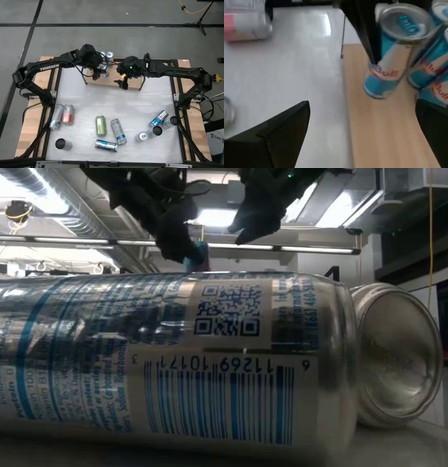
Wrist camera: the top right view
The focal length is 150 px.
I'd like the distance from the camera to the held can at (387, 55).
Answer: 15.8 cm
What's nearer the camera in this picture, the board at (386, 135) or the spot at pixel (305, 77)?
Answer: The board at (386, 135)
Does the spot at pixel (337, 19) or the spot at pixel (340, 91) sit farther from the camera?
Answer: The spot at pixel (337, 19)
Tell me the distance between the camera and the spot at pixel (312, 134).
Answer: 31.7 cm
What depth does the camera see the spot at pixel (399, 68) at?
Answer: 16.7 cm
What's the distance between the board at (386, 135) and the held can at (387, 55)?
Answer: 17.6 cm
